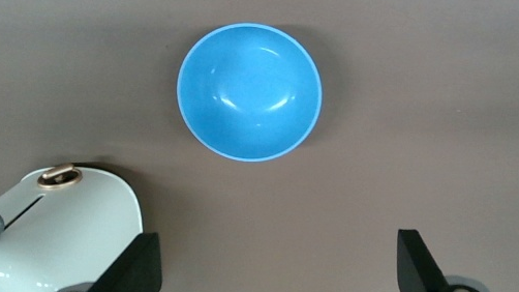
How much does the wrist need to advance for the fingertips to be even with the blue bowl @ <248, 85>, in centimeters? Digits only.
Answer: 26.1
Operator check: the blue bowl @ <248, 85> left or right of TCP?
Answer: left
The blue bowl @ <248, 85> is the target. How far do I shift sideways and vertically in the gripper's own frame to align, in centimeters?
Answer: left: 5.0 / up: 4.1
